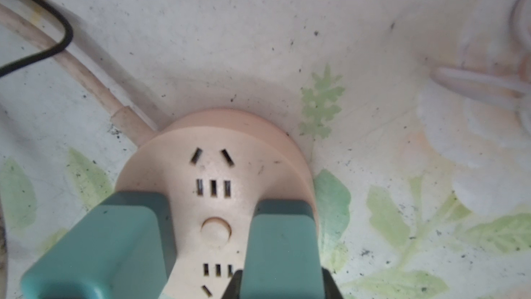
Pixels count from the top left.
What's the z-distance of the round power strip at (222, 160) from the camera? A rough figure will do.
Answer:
Approximately 10 centimetres.
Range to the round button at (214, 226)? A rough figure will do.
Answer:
Around 11 centimetres.
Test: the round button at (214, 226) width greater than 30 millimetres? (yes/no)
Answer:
no
